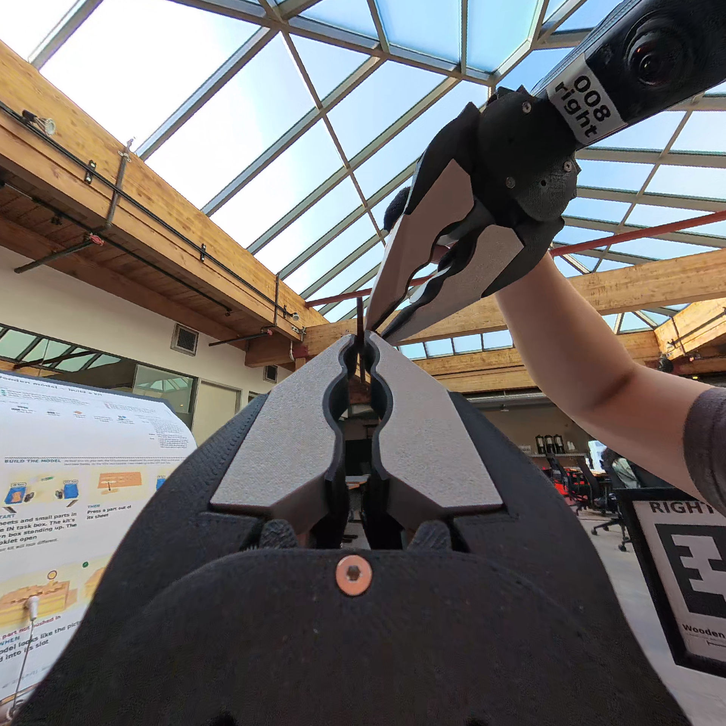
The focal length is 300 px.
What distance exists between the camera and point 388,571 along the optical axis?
0.051m

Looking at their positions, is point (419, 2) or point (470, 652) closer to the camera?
point (470, 652)

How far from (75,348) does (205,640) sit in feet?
15.849

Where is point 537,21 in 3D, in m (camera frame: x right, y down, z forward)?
(1.996, -3.895, 3.477)

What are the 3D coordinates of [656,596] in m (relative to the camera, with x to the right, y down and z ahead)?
(0.584, 0.464, 0.606)

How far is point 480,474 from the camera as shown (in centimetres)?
7.0

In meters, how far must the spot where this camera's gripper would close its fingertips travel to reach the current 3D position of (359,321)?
0.016

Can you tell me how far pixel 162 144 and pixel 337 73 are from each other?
2.193 meters

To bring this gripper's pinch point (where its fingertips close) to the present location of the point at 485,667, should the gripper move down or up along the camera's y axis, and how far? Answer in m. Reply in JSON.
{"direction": "down", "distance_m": 0.055}

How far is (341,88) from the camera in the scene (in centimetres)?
374.8

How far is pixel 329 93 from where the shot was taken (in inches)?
148.79

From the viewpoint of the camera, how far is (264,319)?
15.587 feet

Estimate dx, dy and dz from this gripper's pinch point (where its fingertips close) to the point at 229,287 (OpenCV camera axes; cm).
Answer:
(-183.4, -102.4, 404.1)

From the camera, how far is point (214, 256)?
399.6cm

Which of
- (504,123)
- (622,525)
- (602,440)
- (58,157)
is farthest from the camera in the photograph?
(622,525)

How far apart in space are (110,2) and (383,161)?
3.290 meters

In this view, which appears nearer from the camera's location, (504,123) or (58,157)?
(504,123)

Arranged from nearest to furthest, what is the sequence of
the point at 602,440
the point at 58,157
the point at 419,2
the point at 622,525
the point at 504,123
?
the point at 504,123
the point at 602,440
the point at 58,157
the point at 419,2
the point at 622,525

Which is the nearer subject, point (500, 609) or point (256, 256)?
point (500, 609)

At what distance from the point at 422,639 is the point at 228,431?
6.3 centimetres

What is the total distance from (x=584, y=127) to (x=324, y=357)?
18.8 cm

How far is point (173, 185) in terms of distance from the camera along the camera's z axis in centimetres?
371.3

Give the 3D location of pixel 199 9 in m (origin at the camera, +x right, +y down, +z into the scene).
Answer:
(-1.458, -3.154, 2.716)

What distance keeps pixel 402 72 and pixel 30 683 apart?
17.768 feet

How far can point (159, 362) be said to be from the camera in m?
4.403

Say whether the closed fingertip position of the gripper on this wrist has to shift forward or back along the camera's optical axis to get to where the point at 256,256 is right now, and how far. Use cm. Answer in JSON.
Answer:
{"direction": "forward", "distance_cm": 484.2}

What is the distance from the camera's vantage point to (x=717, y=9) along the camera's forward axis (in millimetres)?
97
